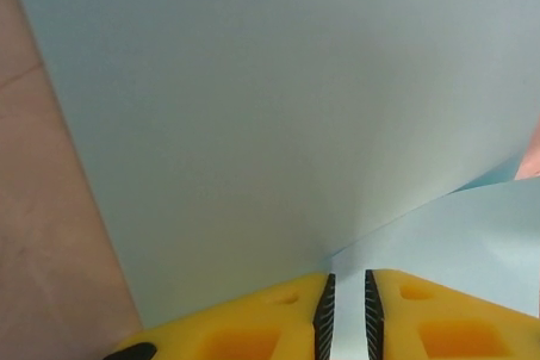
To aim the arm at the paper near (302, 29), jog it 0.01m to the left and 0.06m up.
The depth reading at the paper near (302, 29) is 0.06m.
